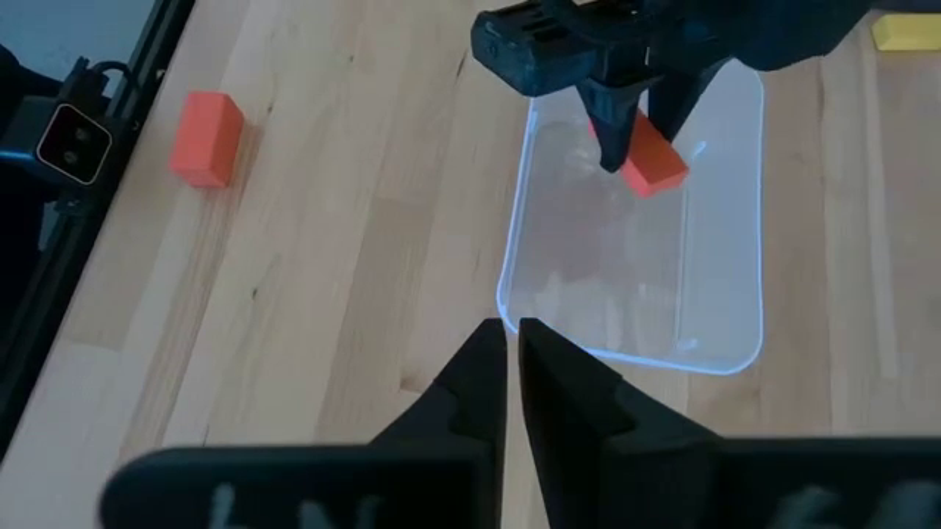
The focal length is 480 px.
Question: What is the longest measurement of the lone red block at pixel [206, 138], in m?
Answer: ~0.071 m

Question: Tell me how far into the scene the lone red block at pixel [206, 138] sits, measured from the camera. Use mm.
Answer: ~332 mm

